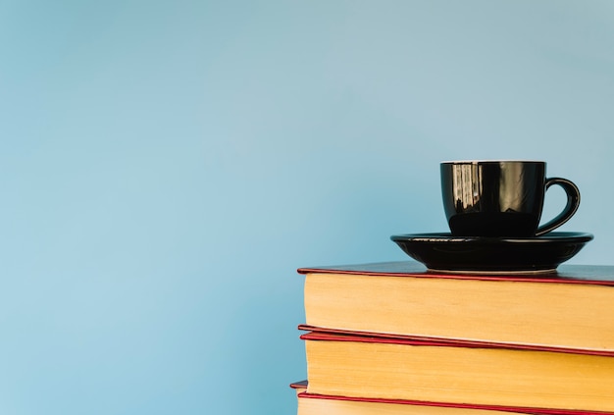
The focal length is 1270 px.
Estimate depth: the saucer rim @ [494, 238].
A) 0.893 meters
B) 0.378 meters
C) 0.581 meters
A)

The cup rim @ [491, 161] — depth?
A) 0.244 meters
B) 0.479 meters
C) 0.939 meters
C)

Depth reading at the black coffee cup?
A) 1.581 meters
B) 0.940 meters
B)

